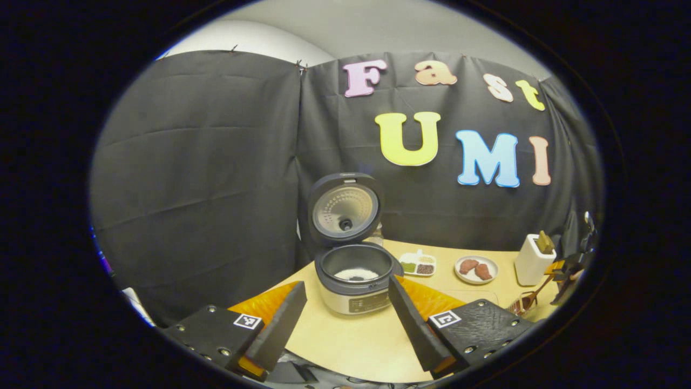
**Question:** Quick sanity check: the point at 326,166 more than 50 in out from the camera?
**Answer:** No.

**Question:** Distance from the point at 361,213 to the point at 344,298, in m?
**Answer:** 0.329 m.

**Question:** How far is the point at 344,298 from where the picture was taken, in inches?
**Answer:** 14.4 in.

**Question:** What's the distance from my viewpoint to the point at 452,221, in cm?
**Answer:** 81.3 cm.

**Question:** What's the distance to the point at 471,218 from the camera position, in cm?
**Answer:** 76.1 cm.

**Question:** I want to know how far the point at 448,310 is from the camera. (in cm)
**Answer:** 6.6 cm.

